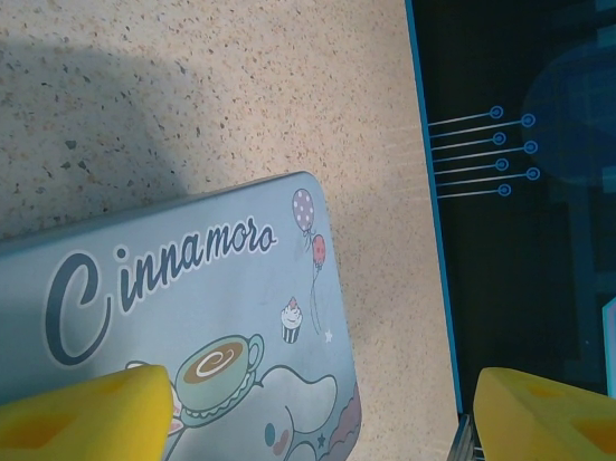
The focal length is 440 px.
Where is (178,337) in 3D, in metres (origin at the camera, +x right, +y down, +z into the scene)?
(-0.034, 0.029, 0.116)

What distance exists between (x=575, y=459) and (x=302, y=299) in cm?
11.7

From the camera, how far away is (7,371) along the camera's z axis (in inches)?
3.19

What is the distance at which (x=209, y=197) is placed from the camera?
133mm

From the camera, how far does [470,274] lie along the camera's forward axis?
26.26 inches

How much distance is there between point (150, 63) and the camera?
0.21 m

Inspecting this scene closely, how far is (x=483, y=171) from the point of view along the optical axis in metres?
0.63

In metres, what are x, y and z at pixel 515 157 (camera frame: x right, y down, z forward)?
(0.292, -0.102, 0.601)

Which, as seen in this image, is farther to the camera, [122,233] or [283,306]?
[283,306]

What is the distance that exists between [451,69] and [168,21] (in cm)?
50.4

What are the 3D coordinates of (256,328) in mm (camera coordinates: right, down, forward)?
(-17, 32, 144)

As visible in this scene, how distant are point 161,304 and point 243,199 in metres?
0.05

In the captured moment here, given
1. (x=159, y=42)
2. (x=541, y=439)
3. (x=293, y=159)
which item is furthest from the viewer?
(x=293, y=159)

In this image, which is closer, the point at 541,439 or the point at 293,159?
the point at 541,439

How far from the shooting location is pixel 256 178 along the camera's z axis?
27.2cm

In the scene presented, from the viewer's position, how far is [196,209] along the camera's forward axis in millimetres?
127

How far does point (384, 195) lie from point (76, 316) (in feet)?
1.27

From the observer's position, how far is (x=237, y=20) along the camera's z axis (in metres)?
0.27

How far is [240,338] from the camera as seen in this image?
137 millimetres

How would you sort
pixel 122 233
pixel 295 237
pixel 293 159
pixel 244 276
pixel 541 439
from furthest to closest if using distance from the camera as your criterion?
1. pixel 293 159
2. pixel 295 237
3. pixel 244 276
4. pixel 122 233
5. pixel 541 439

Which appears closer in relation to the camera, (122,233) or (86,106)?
(122,233)

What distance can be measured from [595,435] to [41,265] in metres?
0.10

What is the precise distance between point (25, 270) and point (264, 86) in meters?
0.23
